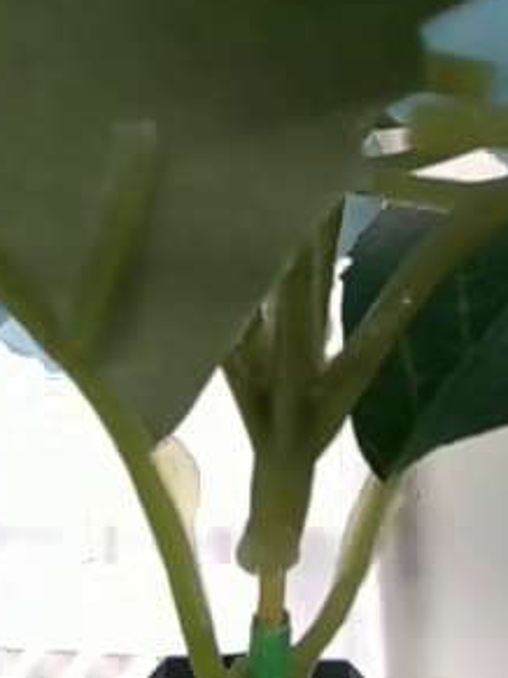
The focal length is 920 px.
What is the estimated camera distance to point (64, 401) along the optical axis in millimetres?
403

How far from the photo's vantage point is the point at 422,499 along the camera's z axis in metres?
0.38

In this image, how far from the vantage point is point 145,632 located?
40.2 cm

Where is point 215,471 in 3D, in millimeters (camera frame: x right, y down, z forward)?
(-16, 55, 392)

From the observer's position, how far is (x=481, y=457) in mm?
374

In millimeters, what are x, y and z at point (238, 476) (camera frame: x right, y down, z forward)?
(-6, 56, 390)

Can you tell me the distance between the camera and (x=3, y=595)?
1.376 ft

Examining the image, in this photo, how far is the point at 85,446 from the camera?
40.3 cm

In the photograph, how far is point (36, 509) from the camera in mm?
412

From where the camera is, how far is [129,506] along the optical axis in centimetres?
40.1

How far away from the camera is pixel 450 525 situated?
38.0 cm
